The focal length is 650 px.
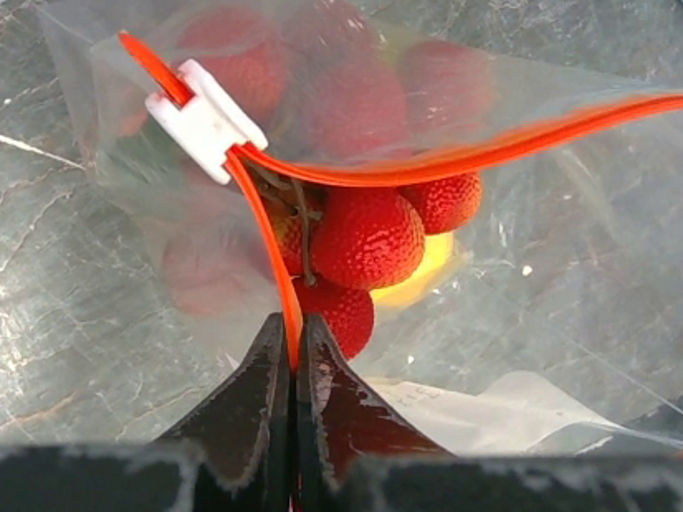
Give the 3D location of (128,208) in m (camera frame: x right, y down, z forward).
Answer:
(-0.107, -0.024, 0.319)

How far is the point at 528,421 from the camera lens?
17.79 inches

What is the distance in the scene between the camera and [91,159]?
0.308 m

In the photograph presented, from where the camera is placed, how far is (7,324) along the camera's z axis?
1.010ft

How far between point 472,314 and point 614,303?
11.9cm

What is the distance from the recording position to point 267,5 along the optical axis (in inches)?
12.70

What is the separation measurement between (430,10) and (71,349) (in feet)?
0.877

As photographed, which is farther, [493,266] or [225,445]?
[493,266]

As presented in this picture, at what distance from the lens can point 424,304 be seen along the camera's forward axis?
402 mm

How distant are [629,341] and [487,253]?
0.148 meters

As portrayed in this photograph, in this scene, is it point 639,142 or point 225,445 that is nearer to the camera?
point 225,445

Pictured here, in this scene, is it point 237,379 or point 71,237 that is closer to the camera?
point 237,379

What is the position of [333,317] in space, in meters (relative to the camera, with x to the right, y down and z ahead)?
(-0.003, 0.022, 0.231)

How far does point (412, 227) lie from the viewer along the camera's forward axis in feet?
0.732

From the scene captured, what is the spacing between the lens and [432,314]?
15.97 inches

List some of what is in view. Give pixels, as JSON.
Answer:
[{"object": "white slider", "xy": [207, 118]}]

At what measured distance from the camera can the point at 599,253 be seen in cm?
44.9

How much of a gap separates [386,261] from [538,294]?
0.247 m
